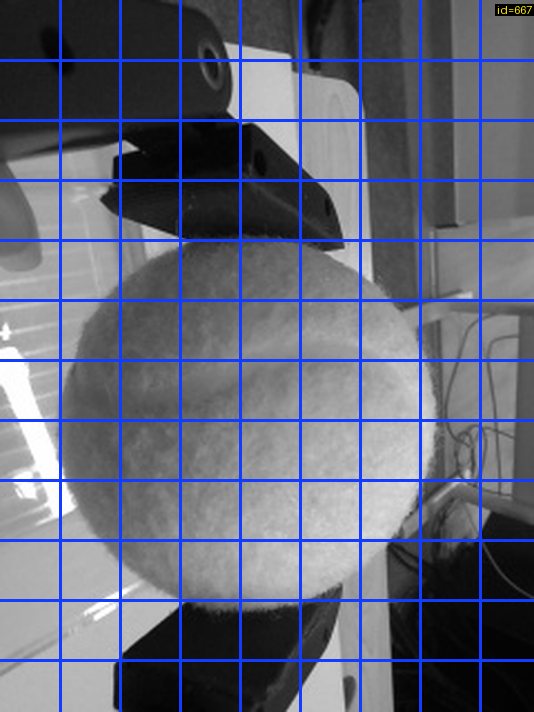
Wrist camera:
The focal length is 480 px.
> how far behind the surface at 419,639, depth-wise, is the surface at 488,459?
The camera's distance to the surface at 488,459 is greater than its distance to the surface at 419,639 by 72.6 centimeters.
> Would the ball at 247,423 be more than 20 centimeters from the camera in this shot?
No.
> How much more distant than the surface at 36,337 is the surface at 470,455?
The additional distance from the camera to the surface at 470,455, beyond the surface at 36,337, is 201.7 centimeters.
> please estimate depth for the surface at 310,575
The estimated depth of the surface at 310,575 from the camera is 7.9 centimeters.
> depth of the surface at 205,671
The camera's distance to the surface at 205,671 comes out to 7.8 centimeters.
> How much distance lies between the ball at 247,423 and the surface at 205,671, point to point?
The segment joining the ball at 247,423 and the surface at 205,671 has a length of 4.4 centimeters.
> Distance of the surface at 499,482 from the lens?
The surface at 499,482 appears at a camera distance of 249.0 centimeters.
